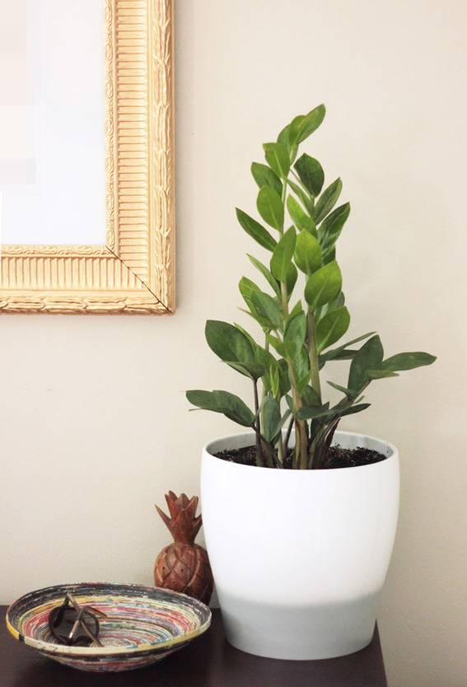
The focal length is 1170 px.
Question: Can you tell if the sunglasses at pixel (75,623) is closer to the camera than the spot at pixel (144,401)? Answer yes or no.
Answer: yes

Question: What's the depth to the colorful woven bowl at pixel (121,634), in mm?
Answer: 1398

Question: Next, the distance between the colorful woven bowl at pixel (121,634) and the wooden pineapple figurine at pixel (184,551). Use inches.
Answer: 5.5

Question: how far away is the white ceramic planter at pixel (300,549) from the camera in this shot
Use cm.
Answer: 132.6

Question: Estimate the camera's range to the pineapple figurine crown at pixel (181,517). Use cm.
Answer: 148.1

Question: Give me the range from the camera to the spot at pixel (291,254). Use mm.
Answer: 1317

